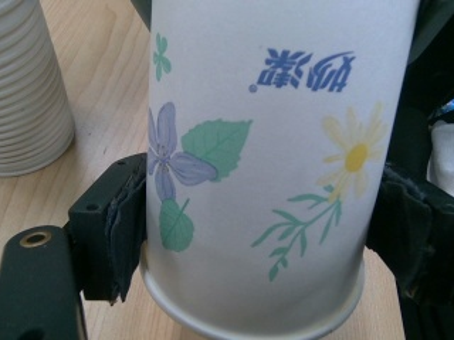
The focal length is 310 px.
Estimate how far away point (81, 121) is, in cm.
21.5
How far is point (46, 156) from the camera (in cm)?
18.7
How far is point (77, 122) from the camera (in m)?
0.21
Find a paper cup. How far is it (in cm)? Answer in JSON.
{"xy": [277, 72], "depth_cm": 5.5}
